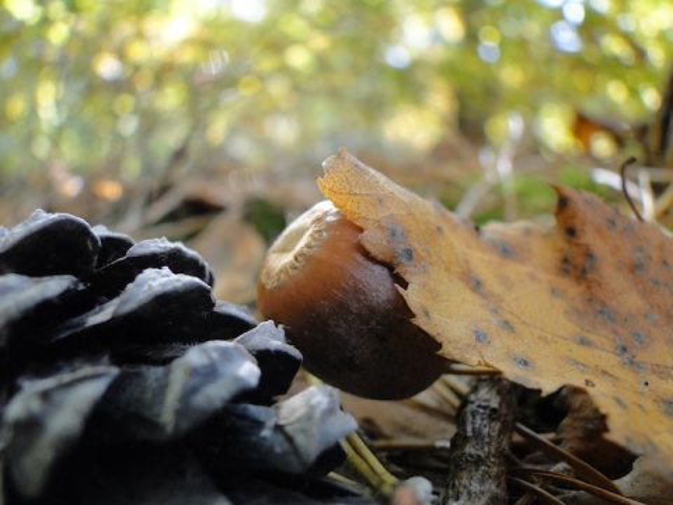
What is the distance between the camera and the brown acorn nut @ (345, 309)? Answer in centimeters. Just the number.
9.1
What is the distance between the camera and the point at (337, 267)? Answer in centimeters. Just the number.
9.1
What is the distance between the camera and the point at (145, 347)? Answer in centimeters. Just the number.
7.9
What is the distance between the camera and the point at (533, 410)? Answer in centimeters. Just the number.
10.4
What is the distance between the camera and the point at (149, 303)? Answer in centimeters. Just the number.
7.6
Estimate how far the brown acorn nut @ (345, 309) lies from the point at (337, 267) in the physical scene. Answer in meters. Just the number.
0.004
